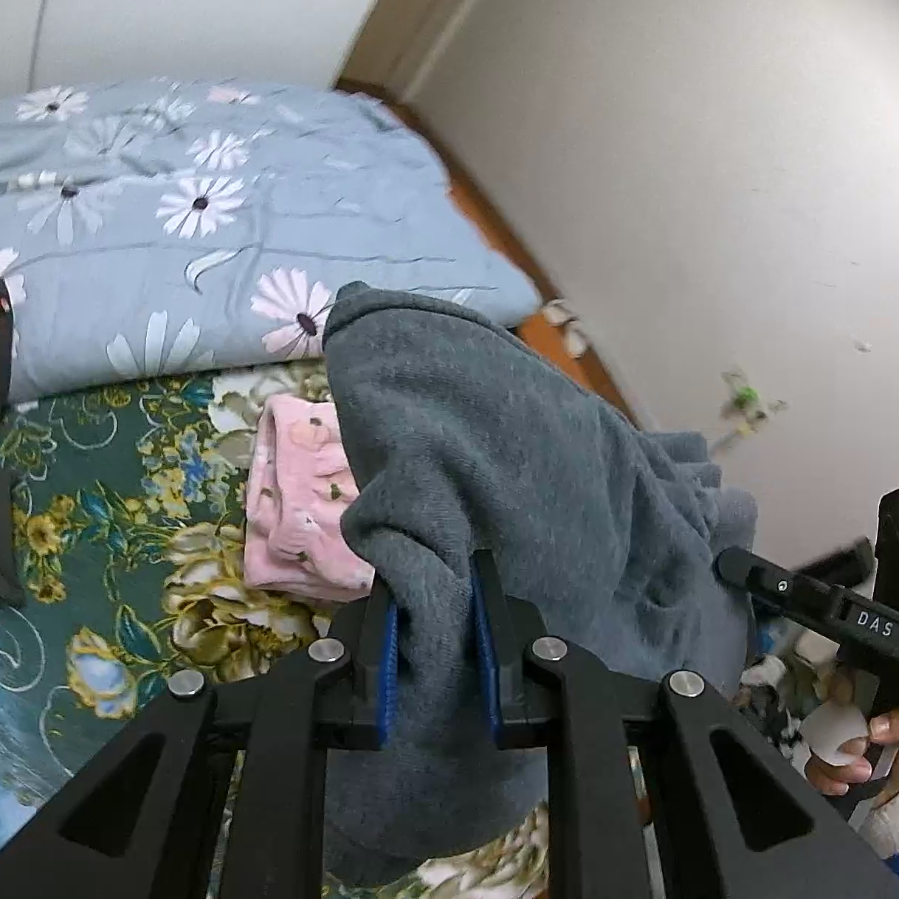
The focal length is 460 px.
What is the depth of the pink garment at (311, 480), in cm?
46.0
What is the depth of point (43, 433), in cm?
39.9
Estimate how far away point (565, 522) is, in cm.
13.2
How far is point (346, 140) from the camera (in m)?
0.806
